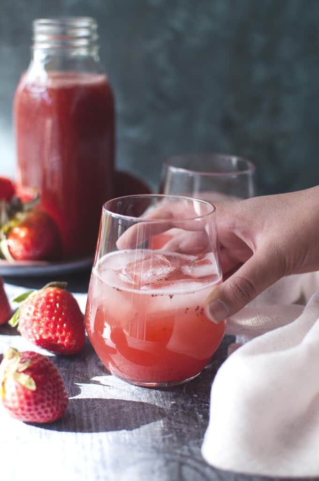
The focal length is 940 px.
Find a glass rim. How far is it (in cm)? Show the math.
Location: (160, 220)
Opposite edges: (102, 208), (215, 208)
Apparent span = 215 - 102 = 113 px
Real span: about 6.5 cm
Depth = focal length * real span / apparent span = 940 * 6.5 / 113 = 54.1 cm
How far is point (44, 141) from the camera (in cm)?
78.0
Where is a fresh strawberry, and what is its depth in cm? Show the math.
Location: (50, 319)
Opposite edges: (21, 295), (82, 346)
Apparent span = sqrt((82 - 21)^2 + (346 - 295)^2) = 80 px
Real span: about 5.1 cm
Depth = focal length * real span / apparent span = 940 * 5.1 / 80 = 59.9 cm
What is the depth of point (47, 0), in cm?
107.9
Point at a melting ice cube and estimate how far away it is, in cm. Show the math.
Location: (147, 270)
Opposite edges: (119, 277), (172, 264)
Apparent span = sqrt((172 - 119)^2 + (277 - 264)^2) = 55 px
Real span: about 3.1 cm
Depth = focal length * real span / apparent span = 940 * 3.1 / 55 = 53.0 cm
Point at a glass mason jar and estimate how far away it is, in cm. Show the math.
Location: (67, 128)
Opposite edges: (59, 19), (75, 256)
Apparent span = sqrt((75 - 59)^2 + (256 - 19)^2) = 238 px
Real span: about 19.8 cm
Depth = focal length * real span / apparent span = 940 * 19.8 / 238 = 78.2 cm
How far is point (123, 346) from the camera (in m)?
0.544
